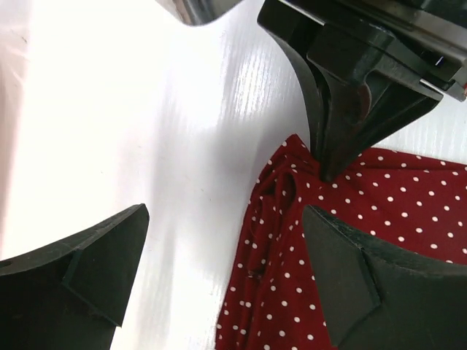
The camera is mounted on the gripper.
The remaining forward travel before the fingers are even with the fabric at x=353, y=198 is 3 centimetres.
With respect to the gripper tips, the lateral displacement of the fabric at x=353, y=198 is 8 centimetres right.
